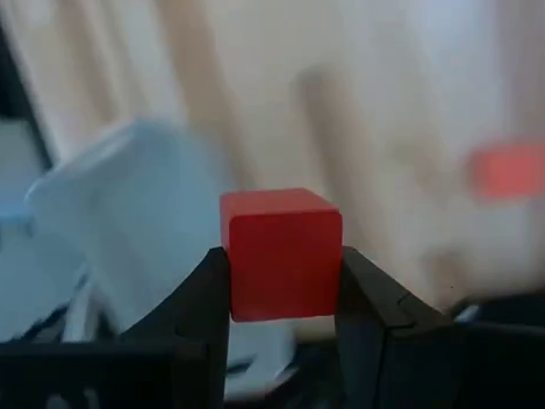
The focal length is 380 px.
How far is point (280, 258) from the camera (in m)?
0.092
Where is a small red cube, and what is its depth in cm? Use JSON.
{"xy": [510, 165], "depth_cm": 25.3}
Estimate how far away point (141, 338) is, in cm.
5.8
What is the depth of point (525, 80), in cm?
24.3
